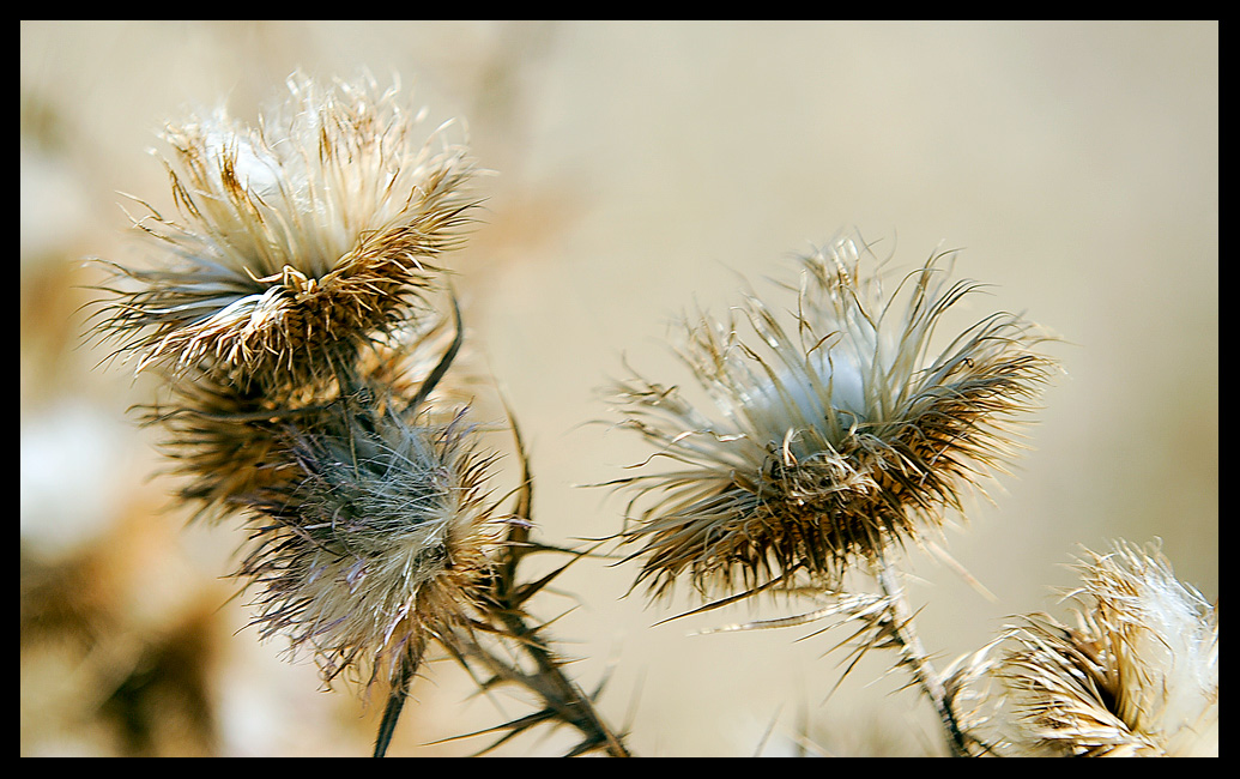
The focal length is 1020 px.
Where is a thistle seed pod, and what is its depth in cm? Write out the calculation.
Location: (824, 428)
Edge pixels: (624, 539), (1022, 320)
Size in pixels = sqrt((1022 - 624)**2 + (539 - 320)**2) = 454 px
Actual size ~ 4.1 cm
Distance from the camera = focal length * actual size / size in pixels = 1020 * 4.1 / 454 = 9.2 cm
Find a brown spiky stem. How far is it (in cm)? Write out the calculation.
Location: (918, 657)
Edge pixels: (878, 562), (962, 755)
Size in pixels = sqrt((962 - 878)**2 + (755 - 562)**2) = 210 px
Actual size ~ 1.9 cm
Distance from the camera = focal length * actual size / size in pixels = 1020 * 1.9 / 210 = 9.2 cm
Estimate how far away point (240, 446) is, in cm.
10.2
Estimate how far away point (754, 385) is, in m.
0.10
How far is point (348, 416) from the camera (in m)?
0.10
